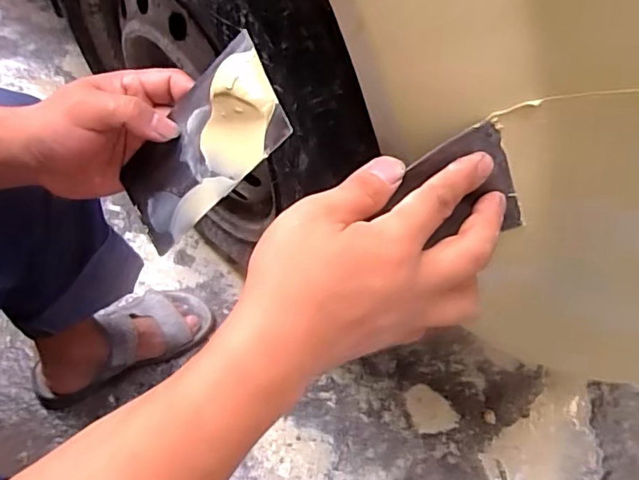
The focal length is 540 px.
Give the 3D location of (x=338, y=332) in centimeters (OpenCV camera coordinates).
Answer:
(0.9, 4.3, 25.5)

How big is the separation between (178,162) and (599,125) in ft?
0.794

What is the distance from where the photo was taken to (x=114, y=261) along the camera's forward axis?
1.986ft

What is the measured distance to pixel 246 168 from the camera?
0.325 metres

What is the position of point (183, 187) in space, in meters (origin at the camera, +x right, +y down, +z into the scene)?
(-0.089, -0.034, 0.348)

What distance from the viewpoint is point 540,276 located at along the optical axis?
352 mm

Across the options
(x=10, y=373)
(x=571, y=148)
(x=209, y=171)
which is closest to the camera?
(x=571, y=148)

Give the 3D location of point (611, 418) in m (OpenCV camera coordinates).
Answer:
(0.433, 0.265, 0.833)

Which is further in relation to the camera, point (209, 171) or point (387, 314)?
point (209, 171)

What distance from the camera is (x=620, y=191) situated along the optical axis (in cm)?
26.8

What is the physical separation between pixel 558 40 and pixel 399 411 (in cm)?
64.9

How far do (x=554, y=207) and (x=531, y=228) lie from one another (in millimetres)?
24

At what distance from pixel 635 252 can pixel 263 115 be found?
0.703ft

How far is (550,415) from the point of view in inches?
32.66

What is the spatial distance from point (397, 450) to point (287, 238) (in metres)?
0.605

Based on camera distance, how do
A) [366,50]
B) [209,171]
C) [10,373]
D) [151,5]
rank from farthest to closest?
[10,373]
[151,5]
[209,171]
[366,50]

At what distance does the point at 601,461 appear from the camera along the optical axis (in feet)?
2.627

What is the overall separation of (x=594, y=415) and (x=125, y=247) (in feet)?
2.354

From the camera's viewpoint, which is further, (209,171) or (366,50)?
(209,171)

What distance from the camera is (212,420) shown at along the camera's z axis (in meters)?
0.242

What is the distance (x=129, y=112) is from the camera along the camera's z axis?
1.069 ft

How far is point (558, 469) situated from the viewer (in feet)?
2.595

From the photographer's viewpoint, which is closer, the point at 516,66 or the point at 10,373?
the point at 516,66
